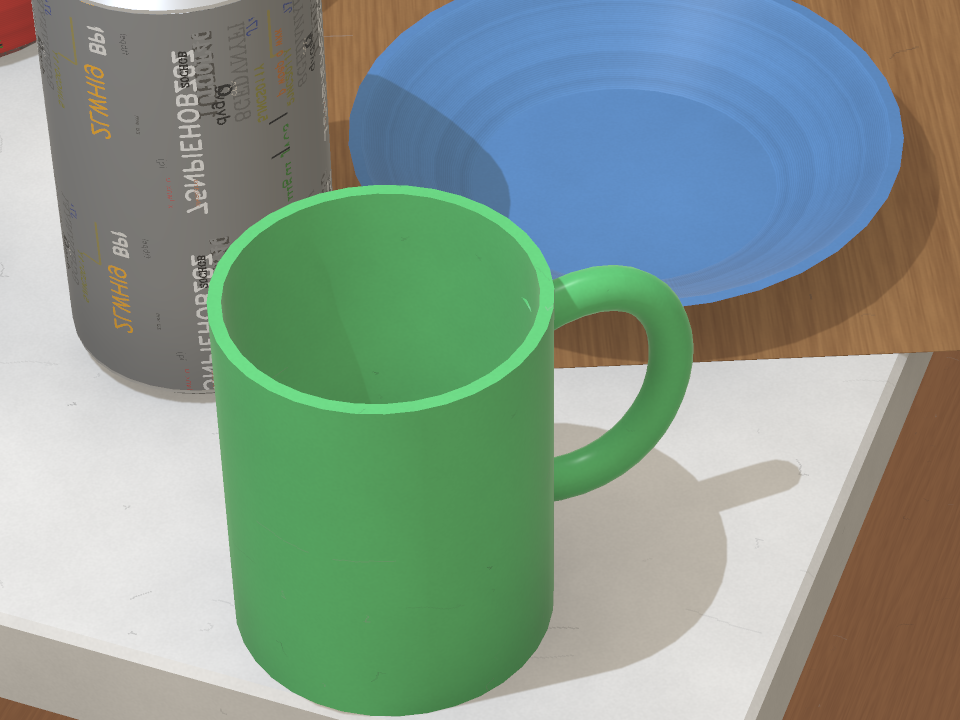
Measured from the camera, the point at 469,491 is 68.5 cm away.
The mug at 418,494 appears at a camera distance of 67.9 cm.
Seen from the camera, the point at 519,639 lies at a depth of 72.8 cm.
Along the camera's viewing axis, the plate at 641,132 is 86.8 cm out.
